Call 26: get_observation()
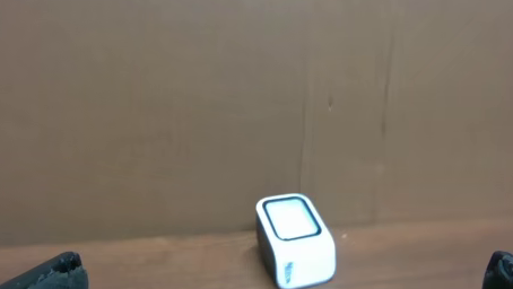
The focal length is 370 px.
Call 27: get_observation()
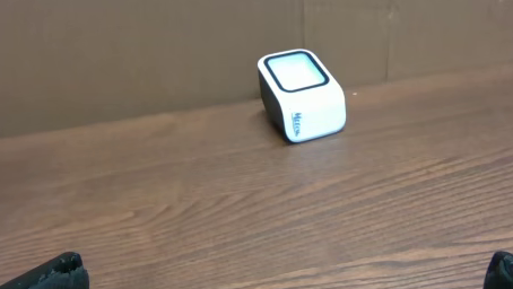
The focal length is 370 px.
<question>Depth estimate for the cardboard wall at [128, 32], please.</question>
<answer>56.1 centimetres</answer>
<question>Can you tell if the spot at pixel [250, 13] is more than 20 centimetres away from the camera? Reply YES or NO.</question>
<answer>YES</answer>
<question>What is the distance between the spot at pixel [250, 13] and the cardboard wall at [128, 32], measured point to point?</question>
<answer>18.8 centimetres</answer>
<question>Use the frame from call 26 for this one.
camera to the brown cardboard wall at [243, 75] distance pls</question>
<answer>58.7 centimetres</answer>
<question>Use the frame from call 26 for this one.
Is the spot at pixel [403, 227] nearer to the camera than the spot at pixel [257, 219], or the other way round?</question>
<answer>The spot at pixel [257, 219]</answer>
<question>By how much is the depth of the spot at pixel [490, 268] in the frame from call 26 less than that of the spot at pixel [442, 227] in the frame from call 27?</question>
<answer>24.4 centimetres</answer>
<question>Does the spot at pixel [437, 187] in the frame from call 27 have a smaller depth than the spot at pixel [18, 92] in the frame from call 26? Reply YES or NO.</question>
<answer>YES</answer>
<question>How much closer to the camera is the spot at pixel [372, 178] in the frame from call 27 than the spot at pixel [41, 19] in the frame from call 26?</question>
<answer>13.6 centimetres</answer>
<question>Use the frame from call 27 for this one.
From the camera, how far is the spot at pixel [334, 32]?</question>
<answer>59.4 centimetres</answer>
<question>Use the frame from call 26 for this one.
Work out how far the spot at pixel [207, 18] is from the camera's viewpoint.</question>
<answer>55.7 centimetres</answer>
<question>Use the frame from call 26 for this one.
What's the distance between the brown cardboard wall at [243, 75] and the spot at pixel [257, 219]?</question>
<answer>22.7 centimetres</answer>
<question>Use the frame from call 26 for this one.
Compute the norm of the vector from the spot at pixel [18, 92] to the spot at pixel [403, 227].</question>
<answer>67.8 centimetres</answer>
